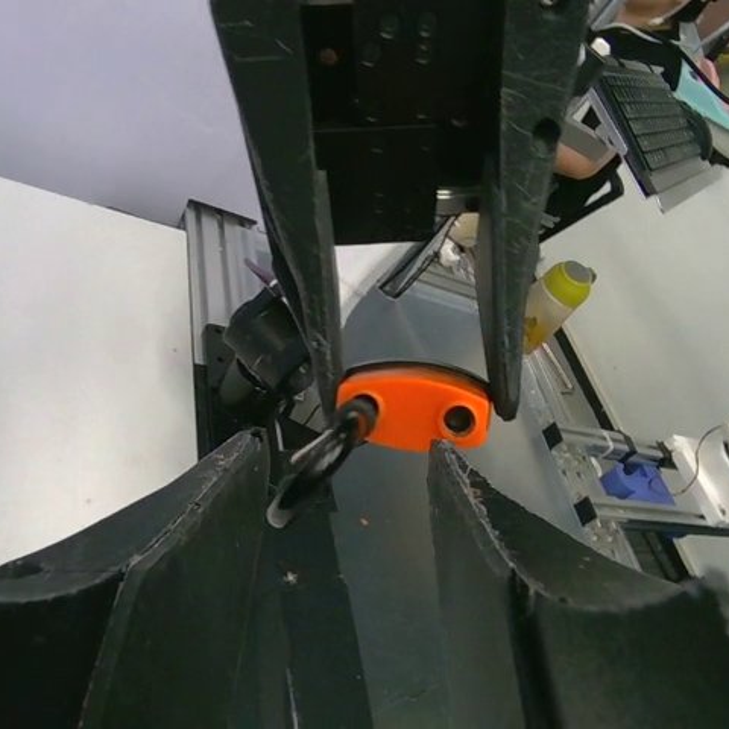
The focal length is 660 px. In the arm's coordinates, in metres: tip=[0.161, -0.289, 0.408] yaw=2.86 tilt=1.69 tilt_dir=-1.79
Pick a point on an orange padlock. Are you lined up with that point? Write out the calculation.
Orange padlock: pixel (430, 398)
Spot straight below the gripper: below the picture
Offset right in the picture ≈ 0.025 m
Offset up in the picture ≈ 0.029 m
Picture right, in the arm's axes = (cos(yaw), sin(yaw)) = (cos(2.86), sin(2.86)) = (-0.961, 0.278)
Picture up, in the arm's axes = (-sin(yaw), cos(yaw)) = (-0.278, -0.961)
Move = offset right × picture right + offset up × picture up = 0.025 × (-0.961, 0.278) + 0.029 × (-0.278, -0.961) = (-0.032, -0.021) m
New position = tip + move = (0.161, -0.289) + (-0.032, -0.021) = (0.129, -0.310) m
Length of the move = √((-0.032)² + (-0.021)²) = 0.038 m
Lined up (within 0.02 m)? 0.038 ≥ 0.02, so no
